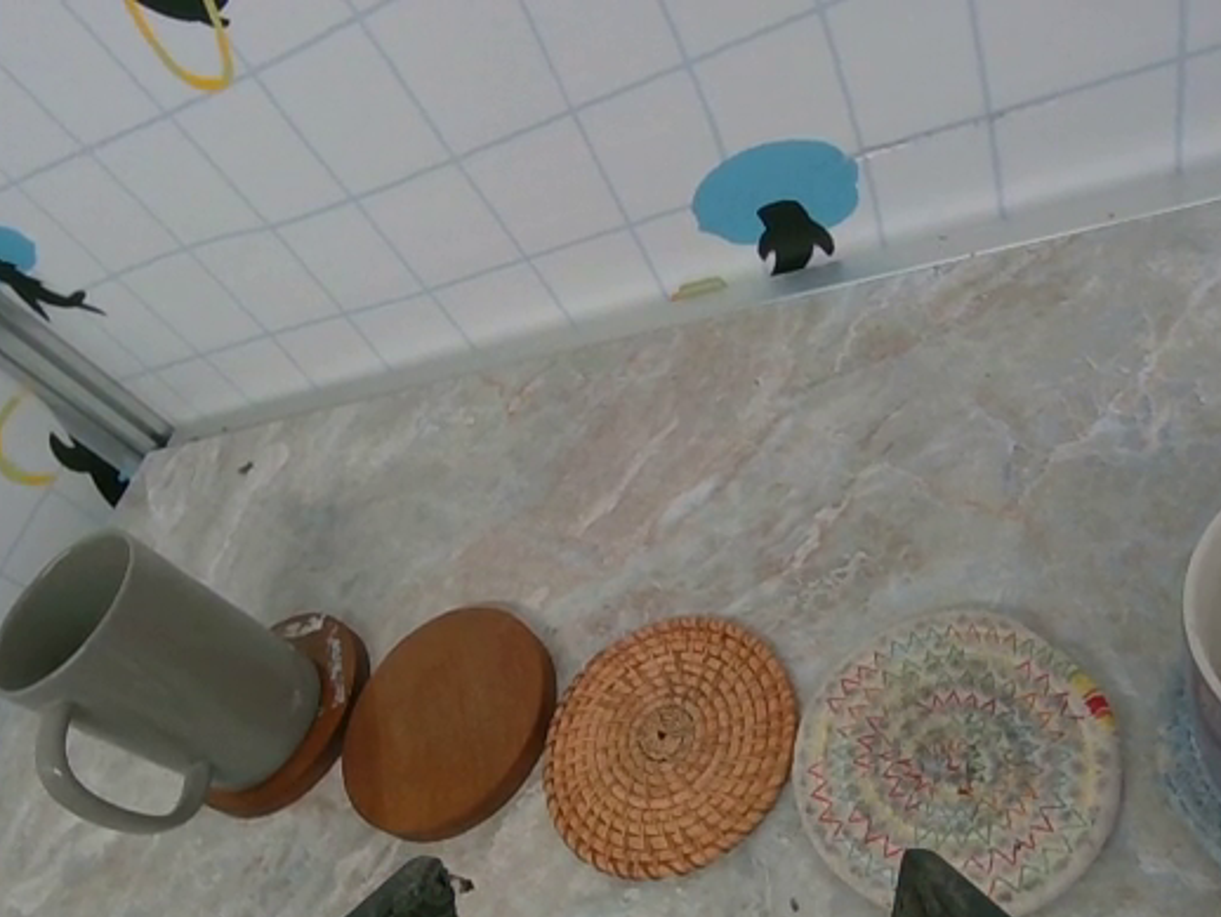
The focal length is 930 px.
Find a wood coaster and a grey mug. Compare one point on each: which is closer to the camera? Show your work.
Wood coaster: at (458, 706), depth ≈ 40.9 cm
Grey mug: at (116, 647), depth ≈ 36.3 cm
Comparison: 36.3 < 40.9
Answer: grey mug
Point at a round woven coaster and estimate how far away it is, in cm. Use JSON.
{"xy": [672, 736], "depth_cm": 35.7}
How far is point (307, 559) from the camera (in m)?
0.545
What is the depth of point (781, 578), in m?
0.381
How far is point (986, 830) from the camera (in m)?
0.284
